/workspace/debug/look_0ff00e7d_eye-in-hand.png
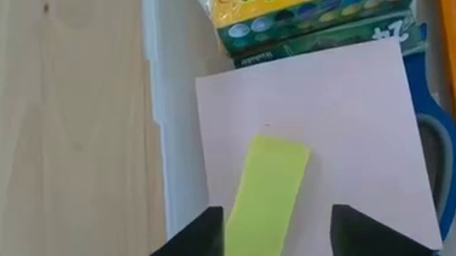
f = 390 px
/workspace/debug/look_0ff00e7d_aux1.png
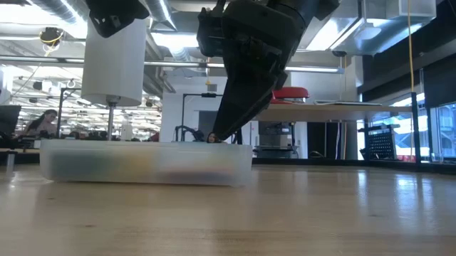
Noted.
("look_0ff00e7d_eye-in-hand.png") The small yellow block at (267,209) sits 13 cm from the camera.
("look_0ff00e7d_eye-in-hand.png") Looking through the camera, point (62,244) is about 16 cm away.
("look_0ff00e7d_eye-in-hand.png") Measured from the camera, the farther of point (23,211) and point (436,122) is point (23,211).
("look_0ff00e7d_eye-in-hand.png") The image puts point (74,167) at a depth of 17 cm.
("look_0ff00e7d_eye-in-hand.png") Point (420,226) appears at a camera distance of 12 cm.
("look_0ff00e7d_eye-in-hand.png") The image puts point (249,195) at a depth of 13 cm.
